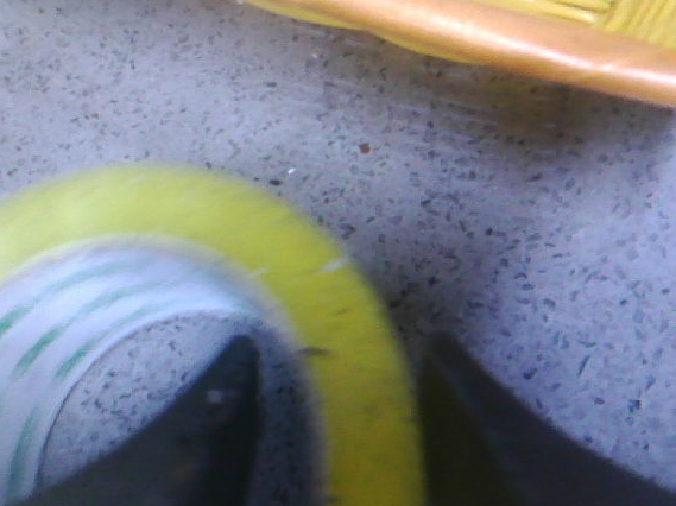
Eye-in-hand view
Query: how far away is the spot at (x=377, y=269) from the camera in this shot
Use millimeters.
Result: 147mm
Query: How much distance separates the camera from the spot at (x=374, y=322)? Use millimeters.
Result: 94mm
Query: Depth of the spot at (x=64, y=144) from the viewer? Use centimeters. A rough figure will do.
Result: 17cm
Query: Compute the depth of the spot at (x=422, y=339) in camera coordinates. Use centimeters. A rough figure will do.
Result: 14cm
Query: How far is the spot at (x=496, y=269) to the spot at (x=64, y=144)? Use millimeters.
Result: 127mm
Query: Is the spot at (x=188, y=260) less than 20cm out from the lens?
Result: yes
